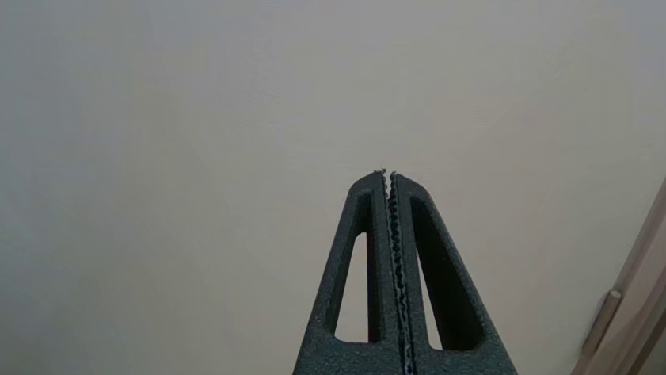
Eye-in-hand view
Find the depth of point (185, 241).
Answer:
Roughly 60.6 centimeters.
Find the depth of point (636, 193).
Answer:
Roughly 58.2 centimeters.
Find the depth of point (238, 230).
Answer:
Roughly 59.9 centimeters.
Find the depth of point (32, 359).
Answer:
Roughly 72.0 centimeters.
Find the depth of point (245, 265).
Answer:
Roughly 62.9 centimeters.
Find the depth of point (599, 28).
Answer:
Roughly 47.6 centimeters.
